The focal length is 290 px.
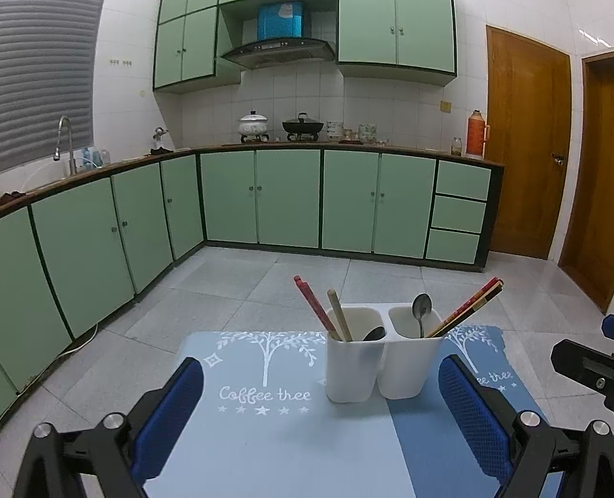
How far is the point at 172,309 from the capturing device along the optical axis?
146.0cm

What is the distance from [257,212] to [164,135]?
119.5cm

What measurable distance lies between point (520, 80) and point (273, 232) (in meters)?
2.440

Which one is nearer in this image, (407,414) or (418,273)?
(407,414)

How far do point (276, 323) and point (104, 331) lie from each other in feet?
3.112

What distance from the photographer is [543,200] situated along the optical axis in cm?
196.6

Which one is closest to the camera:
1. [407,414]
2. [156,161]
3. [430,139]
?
[407,414]

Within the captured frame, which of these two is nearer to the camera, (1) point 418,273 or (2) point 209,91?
(1) point 418,273

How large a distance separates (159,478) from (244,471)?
110 millimetres

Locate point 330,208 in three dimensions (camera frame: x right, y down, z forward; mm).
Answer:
(156, -276, 1958)

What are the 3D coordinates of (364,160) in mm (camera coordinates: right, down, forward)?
(357, -569, 1776)

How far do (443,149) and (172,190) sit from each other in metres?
2.052

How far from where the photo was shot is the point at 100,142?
1.611 meters

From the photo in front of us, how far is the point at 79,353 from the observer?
105.4cm

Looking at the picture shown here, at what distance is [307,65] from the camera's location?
2.090 m

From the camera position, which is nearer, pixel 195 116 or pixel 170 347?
pixel 170 347

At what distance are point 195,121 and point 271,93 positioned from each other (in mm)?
804

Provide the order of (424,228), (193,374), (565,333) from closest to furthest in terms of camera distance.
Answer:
(193,374)
(565,333)
(424,228)

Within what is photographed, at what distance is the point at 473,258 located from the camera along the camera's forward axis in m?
1.818

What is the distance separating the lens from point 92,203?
1139mm

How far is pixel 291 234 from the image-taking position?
2104mm

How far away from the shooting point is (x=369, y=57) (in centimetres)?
158.9

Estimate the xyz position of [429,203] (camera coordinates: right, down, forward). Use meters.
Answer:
(0.791, -0.307, 1.770)
